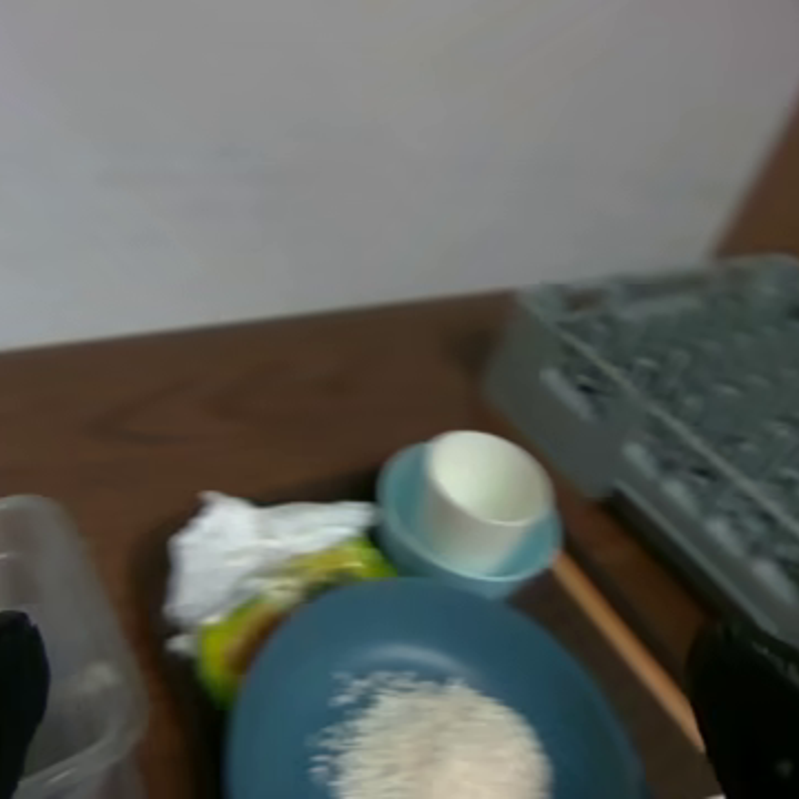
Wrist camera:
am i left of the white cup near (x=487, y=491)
yes
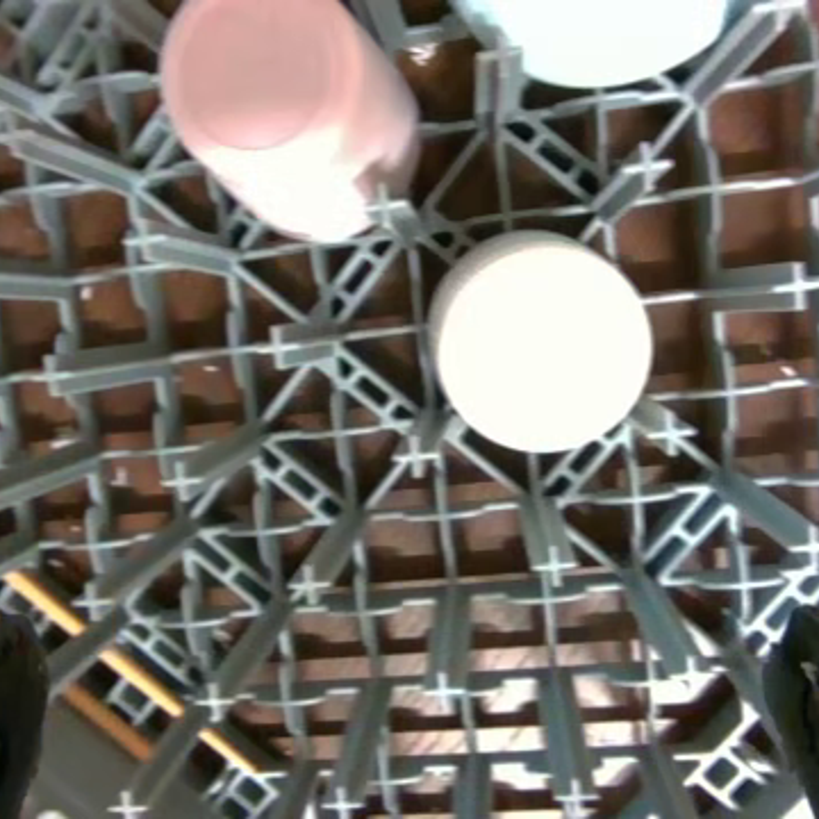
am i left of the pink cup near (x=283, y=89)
no
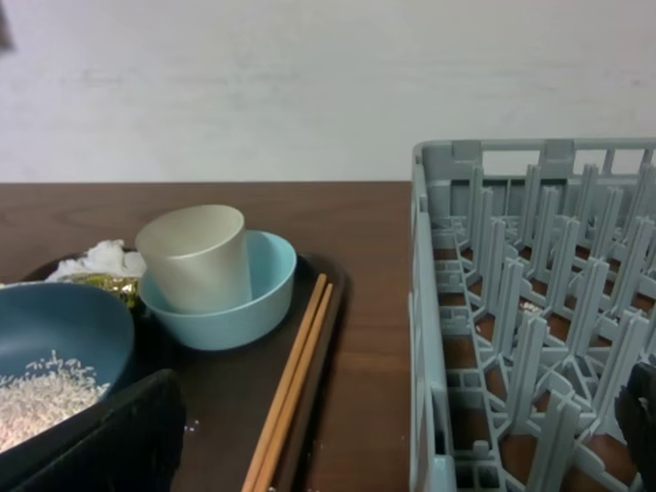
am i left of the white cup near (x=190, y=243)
no
